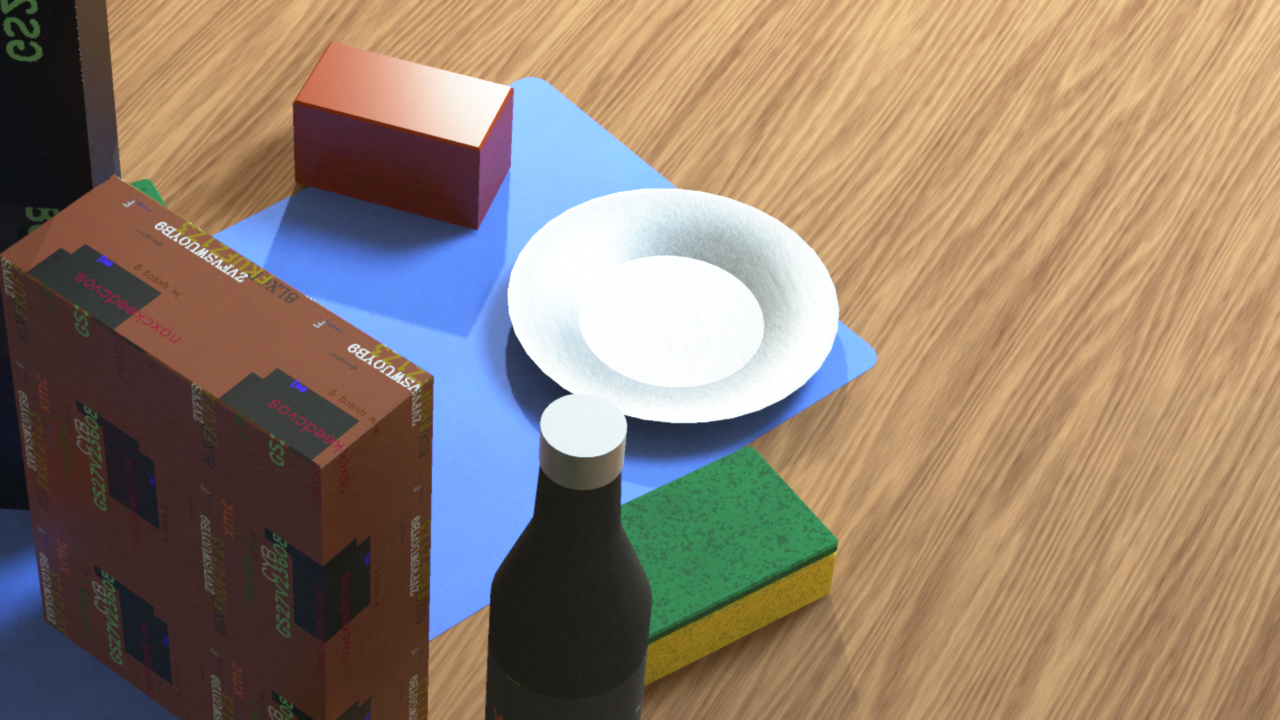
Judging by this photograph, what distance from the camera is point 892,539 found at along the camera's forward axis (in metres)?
1.30

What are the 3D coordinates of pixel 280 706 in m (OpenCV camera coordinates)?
(-0.139, 0.134, 1.142)

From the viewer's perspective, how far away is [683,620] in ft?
3.99

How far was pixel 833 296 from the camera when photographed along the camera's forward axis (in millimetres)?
1380

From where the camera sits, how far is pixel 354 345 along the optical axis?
1063 mm

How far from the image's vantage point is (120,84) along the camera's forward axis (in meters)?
1.48

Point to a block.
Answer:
(403, 135)

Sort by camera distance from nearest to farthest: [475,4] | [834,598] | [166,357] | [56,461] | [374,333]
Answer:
[166,357]
[56,461]
[834,598]
[374,333]
[475,4]

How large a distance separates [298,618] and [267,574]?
0.067 ft

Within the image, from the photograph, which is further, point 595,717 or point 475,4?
point 475,4

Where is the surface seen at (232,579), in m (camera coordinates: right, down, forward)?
(-0.153, 0.083, 1.108)

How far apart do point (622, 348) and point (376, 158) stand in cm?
15.4

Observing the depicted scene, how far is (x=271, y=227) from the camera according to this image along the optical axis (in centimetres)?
141.2

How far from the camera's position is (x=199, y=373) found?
3.439ft

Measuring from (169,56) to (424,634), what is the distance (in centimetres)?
45.4

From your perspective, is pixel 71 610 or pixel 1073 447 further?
pixel 1073 447

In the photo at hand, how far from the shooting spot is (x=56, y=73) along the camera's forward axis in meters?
1.10

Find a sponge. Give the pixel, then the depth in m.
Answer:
[724,557], 1.240 m

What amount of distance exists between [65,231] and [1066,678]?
0.46 metres
